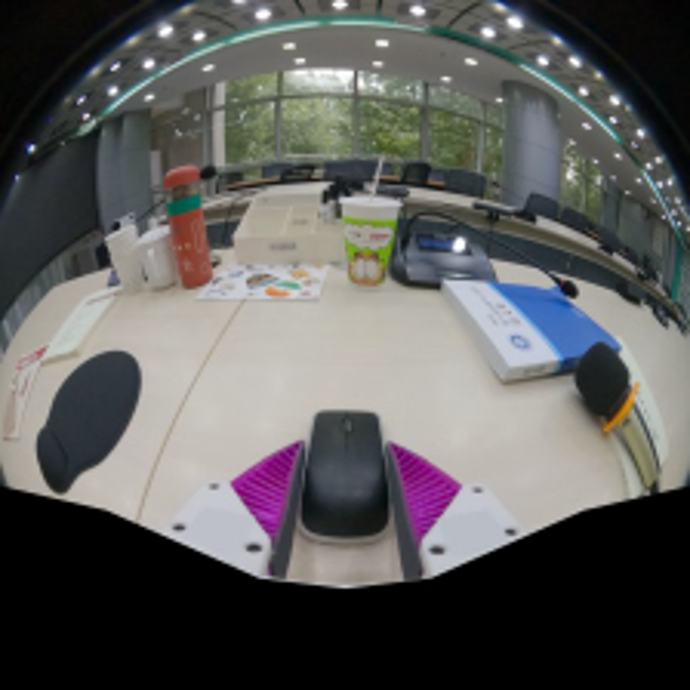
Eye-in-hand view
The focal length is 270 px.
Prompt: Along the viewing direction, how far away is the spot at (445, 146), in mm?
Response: roughly 3757 millimetres

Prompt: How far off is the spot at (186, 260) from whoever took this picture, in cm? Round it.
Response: roughly 39 centimetres

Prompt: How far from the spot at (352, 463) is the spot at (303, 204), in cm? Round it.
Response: roughly 53 centimetres

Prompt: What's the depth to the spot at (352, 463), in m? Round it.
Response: roughly 0.16 metres

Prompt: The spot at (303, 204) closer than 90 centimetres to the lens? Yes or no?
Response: yes

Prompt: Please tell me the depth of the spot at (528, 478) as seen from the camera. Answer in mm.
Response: roughly 166 millimetres

